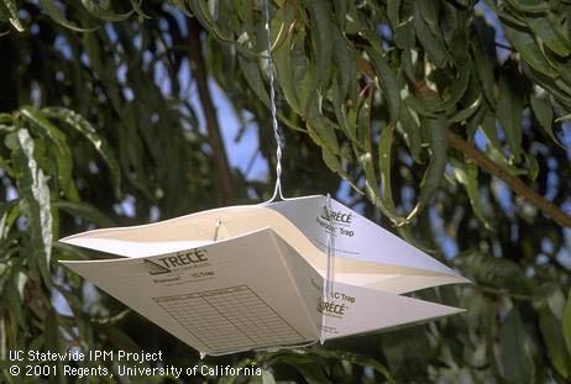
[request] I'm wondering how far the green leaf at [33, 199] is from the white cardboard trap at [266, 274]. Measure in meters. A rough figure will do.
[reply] I get 0.55 m.
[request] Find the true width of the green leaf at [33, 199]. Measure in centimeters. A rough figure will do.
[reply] Around 3 cm, I'd say.
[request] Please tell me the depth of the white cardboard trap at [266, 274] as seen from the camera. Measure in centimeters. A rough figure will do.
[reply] I'd say 143 cm.
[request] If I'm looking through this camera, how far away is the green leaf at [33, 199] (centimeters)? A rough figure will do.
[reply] That's 193 cm.
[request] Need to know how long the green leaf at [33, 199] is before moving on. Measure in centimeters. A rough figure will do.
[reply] close to 15 cm
